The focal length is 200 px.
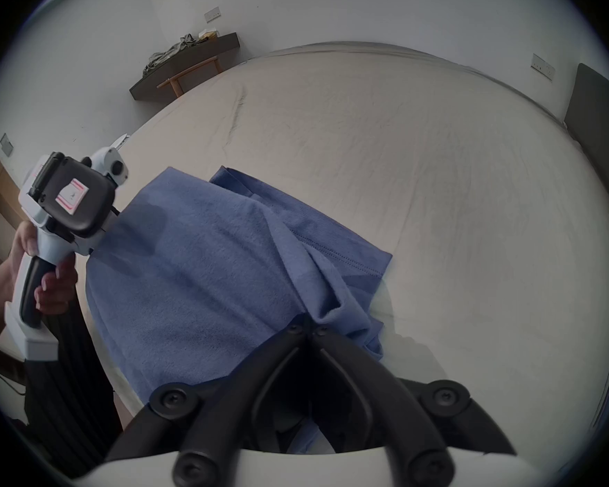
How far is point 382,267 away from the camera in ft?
0.433

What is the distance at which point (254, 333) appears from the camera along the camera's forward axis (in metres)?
0.118

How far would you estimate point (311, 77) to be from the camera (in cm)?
37.1

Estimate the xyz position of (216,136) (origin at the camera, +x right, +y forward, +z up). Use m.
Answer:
(-0.148, 0.277, 0.177)

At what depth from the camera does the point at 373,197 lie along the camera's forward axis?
6.42 inches

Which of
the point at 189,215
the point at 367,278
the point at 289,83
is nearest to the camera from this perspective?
the point at 367,278

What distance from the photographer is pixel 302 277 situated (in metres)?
0.122

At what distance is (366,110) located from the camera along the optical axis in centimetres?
24.5

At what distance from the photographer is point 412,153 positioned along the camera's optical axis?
18.5 cm

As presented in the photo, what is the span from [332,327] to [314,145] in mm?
197

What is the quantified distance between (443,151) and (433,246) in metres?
0.141

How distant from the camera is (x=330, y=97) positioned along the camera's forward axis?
0.285 meters

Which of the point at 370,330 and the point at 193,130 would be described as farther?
the point at 193,130

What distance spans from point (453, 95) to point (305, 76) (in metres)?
0.365

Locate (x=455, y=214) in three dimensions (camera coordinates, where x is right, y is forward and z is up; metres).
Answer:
(0.135, 0.142, 0.025)

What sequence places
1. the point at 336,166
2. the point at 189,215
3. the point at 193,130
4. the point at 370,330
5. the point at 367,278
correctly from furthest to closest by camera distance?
the point at 193,130 → the point at 336,166 → the point at 189,215 → the point at 367,278 → the point at 370,330

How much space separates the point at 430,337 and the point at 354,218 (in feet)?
0.350

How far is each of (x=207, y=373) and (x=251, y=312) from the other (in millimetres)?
55

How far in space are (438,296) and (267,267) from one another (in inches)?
4.82

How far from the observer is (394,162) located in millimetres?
181

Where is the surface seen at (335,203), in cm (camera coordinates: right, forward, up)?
(2.7, 16.7, 3.5)

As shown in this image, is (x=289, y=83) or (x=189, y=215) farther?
(x=289, y=83)

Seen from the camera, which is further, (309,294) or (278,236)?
(278,236)
